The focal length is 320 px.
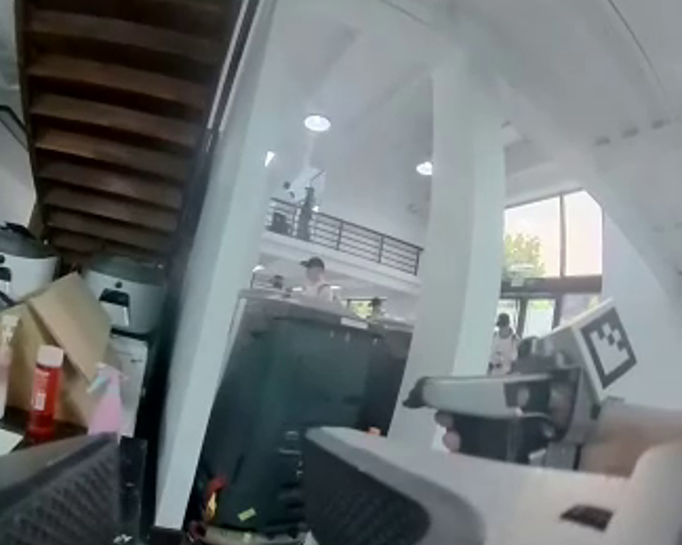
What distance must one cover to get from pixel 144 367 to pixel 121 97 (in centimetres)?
168.4

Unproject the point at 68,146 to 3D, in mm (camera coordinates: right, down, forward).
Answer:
(-1788, -938, 1548)

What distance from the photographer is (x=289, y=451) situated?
3.695 feet

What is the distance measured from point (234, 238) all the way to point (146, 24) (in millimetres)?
1442

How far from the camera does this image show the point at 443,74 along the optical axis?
1.590 m

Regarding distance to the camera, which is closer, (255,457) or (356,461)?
(356,461)

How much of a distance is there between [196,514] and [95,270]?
1372 millimetres

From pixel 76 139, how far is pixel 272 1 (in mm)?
1585

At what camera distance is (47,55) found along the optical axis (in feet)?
3.698

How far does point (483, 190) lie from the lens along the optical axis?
4.450 feet

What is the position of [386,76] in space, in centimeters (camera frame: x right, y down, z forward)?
(32.0, -110.0, 175.3)

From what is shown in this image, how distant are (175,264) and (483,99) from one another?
2.504 m

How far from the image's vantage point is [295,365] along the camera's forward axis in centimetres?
118.1

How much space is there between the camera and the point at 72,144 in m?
1.564

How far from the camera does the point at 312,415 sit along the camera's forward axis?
3.932 ft

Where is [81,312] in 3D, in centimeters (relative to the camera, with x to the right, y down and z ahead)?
(-78.1, 12.6, 74.2)

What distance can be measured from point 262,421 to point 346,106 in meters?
1.889

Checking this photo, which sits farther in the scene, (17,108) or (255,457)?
(17,108)

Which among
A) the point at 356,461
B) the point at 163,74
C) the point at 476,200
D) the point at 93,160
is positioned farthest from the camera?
the point at 93,160

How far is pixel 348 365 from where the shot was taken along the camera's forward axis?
1319mm

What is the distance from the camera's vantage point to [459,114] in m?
1.456

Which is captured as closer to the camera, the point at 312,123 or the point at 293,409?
the point at 293,409

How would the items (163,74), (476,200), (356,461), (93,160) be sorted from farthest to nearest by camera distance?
(93,160), (163,74), (476,200), (356,461)
